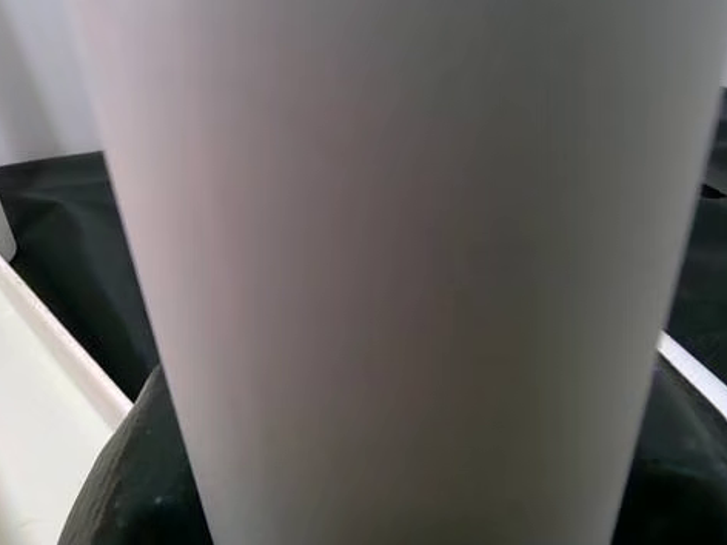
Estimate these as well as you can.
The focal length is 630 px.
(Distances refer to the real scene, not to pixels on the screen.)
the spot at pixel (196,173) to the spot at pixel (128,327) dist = 9.4 inches
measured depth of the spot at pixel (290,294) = 1.9 inches
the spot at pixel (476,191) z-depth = 1.7 inches
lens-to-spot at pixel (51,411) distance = 8.5 inches
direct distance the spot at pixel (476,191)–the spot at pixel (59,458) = 7.8 inches
